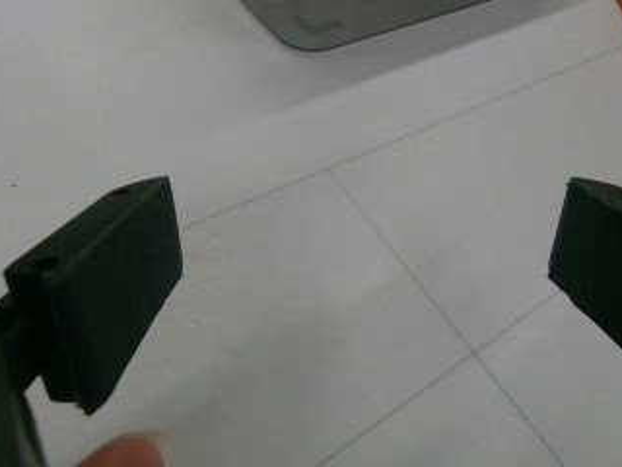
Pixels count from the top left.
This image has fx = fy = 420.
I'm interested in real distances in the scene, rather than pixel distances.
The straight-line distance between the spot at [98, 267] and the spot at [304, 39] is 19cm.
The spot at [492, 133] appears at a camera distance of 20cm.
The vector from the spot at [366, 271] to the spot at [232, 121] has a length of 9cm.
